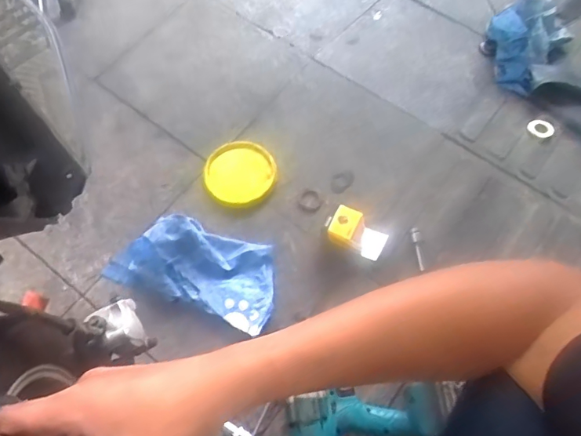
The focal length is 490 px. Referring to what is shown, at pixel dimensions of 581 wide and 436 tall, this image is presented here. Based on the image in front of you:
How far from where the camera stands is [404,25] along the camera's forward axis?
1005mm

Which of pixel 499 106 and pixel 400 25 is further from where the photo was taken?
pixel 400 25

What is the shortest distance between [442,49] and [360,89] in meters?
0.218

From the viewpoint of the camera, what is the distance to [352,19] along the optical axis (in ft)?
3.289

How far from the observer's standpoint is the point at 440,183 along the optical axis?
2.694ft

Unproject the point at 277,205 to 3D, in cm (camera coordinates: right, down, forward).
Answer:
(-2.2, -2.0, 82.7)

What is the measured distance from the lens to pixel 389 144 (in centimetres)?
83.3

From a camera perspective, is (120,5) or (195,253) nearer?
(195,253)

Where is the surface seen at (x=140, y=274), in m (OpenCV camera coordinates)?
(-0.227, 0.086, 0.747)

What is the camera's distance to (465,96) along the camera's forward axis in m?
0.904

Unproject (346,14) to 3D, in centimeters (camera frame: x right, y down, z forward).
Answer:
(11.5, -41.5, 100.7)

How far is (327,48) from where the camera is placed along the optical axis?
0.953 meters

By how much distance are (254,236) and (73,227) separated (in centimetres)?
29.7

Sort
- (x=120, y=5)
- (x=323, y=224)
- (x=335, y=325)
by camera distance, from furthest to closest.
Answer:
(x=120, y=5)
(x=323, y=224)
(x=335, y=325)

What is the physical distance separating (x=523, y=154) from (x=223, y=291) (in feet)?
1.851

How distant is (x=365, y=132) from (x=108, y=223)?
1.501 ft

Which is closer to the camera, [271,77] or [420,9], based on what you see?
[271,77]

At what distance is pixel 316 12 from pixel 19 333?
0.816 meters

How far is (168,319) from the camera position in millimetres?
734

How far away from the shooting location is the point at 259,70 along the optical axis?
92.7 cm

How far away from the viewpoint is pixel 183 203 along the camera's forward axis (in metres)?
0.828

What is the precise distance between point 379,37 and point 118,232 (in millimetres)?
623

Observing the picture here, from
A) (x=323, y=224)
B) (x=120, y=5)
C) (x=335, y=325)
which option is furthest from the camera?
(x=120, y=5)
